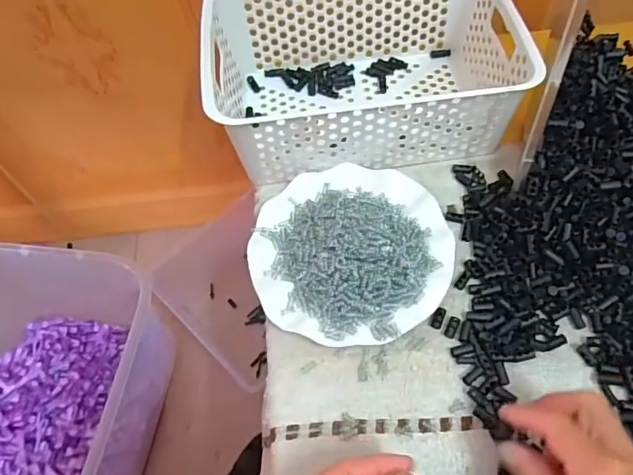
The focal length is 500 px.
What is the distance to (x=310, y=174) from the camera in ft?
1.650

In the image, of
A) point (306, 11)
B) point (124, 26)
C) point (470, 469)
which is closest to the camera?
point (470, 469)

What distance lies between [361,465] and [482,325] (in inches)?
6.48

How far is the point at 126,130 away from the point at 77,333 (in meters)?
0.394

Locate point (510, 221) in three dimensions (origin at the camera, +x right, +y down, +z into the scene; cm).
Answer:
(18.2, -1.5, 45.3)

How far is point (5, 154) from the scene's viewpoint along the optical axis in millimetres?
844

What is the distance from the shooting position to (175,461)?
2.821 feet

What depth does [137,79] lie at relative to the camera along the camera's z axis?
753 millimetres

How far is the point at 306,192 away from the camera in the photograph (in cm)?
49.8

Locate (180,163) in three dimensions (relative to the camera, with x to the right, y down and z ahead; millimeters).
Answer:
(-238, -132, 900)

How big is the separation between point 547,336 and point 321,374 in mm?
197

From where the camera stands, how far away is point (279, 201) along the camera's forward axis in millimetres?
491

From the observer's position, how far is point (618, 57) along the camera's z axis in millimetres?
464

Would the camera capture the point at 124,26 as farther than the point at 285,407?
Yes

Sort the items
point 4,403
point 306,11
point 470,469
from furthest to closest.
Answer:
point 4,403, point 306,11, point 470,469

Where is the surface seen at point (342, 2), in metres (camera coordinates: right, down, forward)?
(0.030, -0.263, 0.548)

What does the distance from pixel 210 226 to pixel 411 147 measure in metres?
0.608

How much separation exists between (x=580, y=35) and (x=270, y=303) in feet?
1.290

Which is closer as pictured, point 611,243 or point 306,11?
point 611,243

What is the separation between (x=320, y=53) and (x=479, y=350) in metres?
0.389

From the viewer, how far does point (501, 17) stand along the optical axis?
49.1 cm

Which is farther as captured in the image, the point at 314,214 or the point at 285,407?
the point at 314,214

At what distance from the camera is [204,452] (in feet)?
2.845
